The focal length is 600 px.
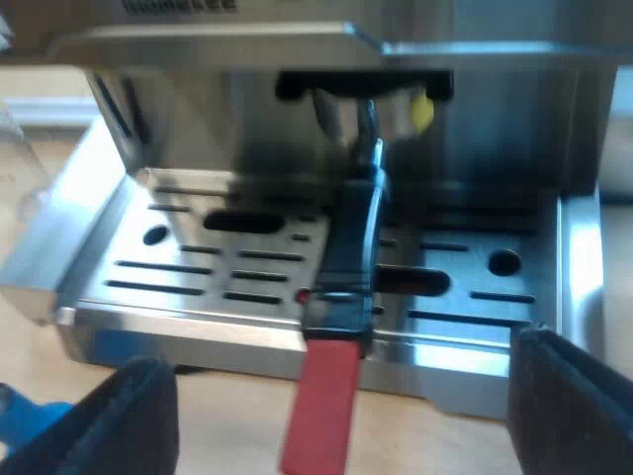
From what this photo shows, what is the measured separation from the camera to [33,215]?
501 millimetres

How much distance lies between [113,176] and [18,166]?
8.1 centimetres

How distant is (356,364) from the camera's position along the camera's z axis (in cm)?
21.2

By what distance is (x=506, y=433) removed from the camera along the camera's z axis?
0.34 metres

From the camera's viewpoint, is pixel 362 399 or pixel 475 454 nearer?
pixel 475 454

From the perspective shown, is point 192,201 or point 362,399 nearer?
point 362,399

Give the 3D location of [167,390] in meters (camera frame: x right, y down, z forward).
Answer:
(-0.027, 0.024, 0.103)

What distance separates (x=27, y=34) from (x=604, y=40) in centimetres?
19.3

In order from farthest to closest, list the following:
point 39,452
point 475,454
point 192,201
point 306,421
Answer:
point 192,201, point 475,454, point 306,421, point 39,452

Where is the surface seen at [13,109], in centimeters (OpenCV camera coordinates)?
(-29.1, -13.0, 56.8)

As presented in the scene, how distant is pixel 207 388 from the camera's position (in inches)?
15.20

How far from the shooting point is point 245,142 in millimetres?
397

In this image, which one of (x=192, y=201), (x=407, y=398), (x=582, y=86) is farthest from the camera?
(x=192, y=201)

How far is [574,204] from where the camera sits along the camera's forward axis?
14.33 inches

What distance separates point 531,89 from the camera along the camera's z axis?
321 mm

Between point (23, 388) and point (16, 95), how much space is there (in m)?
0.35

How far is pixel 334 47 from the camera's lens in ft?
0.64

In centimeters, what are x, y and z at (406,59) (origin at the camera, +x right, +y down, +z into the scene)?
(2.6, -6.1, 19.6)

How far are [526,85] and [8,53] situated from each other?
0.796 ft

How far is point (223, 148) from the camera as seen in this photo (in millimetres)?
406

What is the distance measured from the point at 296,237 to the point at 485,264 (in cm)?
11.6

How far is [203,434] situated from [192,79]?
214 mm
